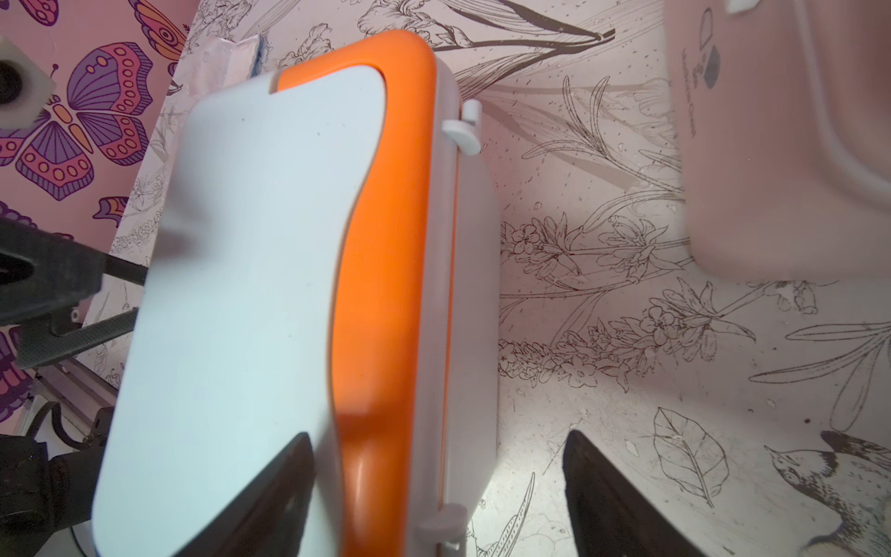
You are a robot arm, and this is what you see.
(1) For a straight-on approach to the orange handle near (385, 241), what lateral and vertical repositioning does the gripper need first?
Solution: 1.8 cm to the left; 5.0 cm up
(2) Given the gripper's current pointing direction, how far ahead of the fingertips is the orange handle near (385, 241)?
Solution: about 3.5 cm
